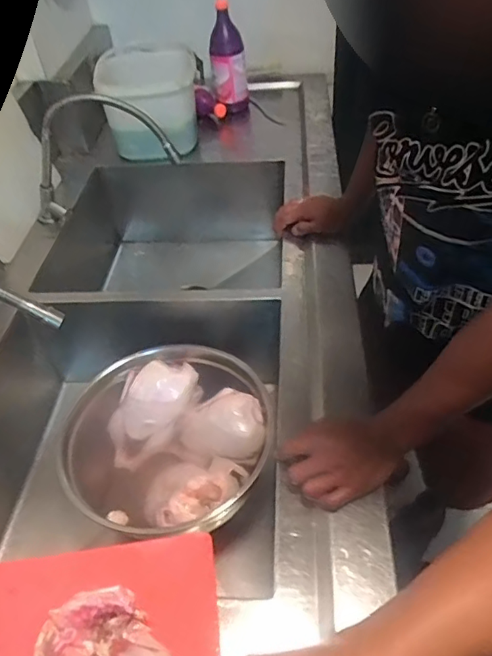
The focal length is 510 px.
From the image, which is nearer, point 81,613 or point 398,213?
point 81,613

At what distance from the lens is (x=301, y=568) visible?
539 millimetres

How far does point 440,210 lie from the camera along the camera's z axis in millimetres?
493

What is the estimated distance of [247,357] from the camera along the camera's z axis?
946 mm

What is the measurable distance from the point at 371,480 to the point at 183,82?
920mm

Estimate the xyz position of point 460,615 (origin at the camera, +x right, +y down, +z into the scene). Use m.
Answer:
(0.131, 0.176, 0.314)

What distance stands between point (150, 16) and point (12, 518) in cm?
129.8

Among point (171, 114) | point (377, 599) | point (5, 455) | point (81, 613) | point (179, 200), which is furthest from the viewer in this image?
point (179, 200)

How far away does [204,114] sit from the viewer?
4.334 feet

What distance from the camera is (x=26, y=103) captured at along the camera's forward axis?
1.15 metres

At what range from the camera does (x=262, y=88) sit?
137.5 cm

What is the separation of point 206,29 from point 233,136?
1.110 feet

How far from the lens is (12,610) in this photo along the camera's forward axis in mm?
515

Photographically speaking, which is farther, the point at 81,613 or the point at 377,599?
the point at 377,599

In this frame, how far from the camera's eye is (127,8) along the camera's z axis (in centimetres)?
138.3

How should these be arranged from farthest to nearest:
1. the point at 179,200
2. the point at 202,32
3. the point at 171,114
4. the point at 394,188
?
the point at 202,32 → the point at 179,200 → the point at 171,114 → the point at 394,188

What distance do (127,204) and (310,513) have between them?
96.7 centimetres

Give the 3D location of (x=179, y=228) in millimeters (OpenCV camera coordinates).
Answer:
(-176, -266, 1369)

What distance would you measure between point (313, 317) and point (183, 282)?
497 mm

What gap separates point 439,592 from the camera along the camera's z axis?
326 mm

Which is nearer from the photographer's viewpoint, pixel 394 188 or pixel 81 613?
pixel 81 613

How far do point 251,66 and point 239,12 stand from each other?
0.492ft

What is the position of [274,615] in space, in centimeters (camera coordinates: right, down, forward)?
(2.7, 27.6, 49.3)
